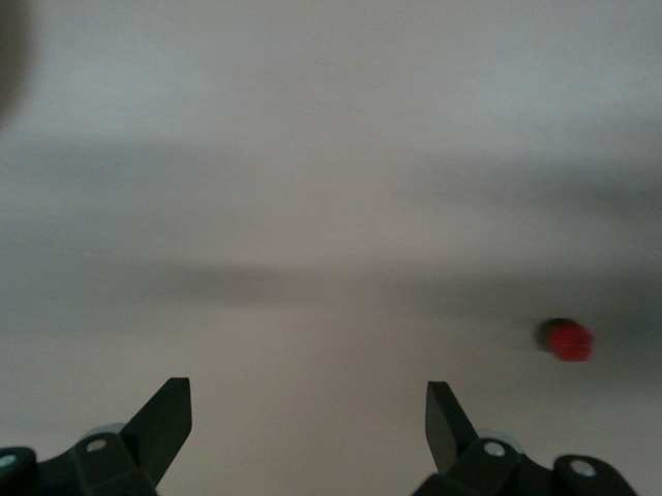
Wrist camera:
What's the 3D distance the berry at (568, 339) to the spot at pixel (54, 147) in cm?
roughly 40.8 cm
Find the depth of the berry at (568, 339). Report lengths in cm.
Roughly 30.6 cm from the viewpoint.
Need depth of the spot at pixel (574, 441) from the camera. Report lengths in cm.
Maybe 35.2 cm.
